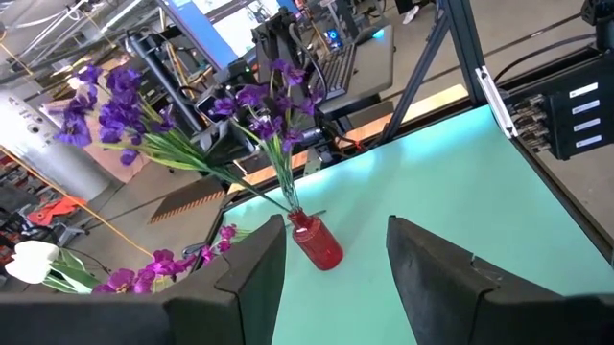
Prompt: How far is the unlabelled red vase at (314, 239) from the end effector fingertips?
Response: approx. 17 inches

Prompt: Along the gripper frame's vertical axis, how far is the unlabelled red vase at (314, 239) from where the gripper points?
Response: 9 inches down

